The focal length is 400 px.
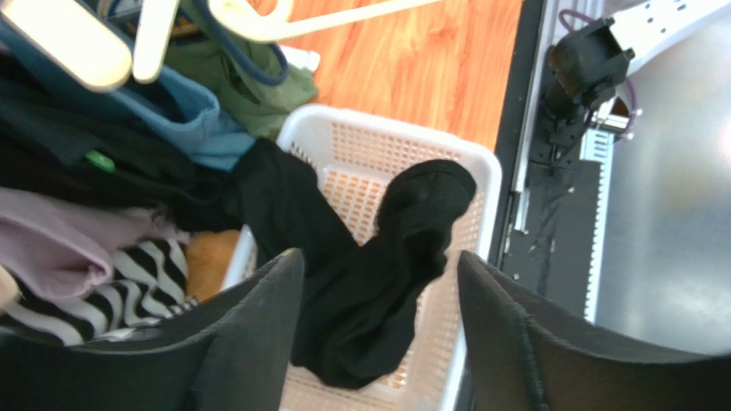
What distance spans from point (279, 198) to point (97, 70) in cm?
27.1

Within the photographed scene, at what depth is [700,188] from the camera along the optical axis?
545 mm

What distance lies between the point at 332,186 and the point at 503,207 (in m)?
0.244

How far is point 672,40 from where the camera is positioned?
0.428 m

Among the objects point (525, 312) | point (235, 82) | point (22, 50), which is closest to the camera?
point (525, 312)

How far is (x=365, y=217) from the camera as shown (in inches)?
21.81

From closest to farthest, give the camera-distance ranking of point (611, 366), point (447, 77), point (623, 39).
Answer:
1. point (611, 366)
2. point (623, 39)
3. point (447, 77)

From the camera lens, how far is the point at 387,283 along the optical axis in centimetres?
46.9

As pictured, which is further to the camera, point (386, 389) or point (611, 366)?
point (386, 389)

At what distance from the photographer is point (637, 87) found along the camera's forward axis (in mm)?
591

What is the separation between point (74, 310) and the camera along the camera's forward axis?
12.47 inches

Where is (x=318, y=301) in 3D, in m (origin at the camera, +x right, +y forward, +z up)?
(-0.054, 0.462, -0.110)

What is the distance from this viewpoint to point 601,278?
518 millimetres

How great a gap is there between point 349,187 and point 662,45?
1.339 feet

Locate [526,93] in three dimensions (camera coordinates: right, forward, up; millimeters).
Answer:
(247, 604, 172)

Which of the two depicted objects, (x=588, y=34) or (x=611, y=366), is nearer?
(x=611, y=366)

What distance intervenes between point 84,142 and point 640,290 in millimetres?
612

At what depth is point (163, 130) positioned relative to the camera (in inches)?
12.93

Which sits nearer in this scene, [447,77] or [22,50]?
[22,50]

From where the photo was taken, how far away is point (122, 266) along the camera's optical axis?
449 mm

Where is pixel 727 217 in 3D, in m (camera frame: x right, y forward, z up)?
(0.506, 0.532, -0.016)

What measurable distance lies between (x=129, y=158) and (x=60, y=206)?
0.175 ft

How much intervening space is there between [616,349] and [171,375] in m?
0.078
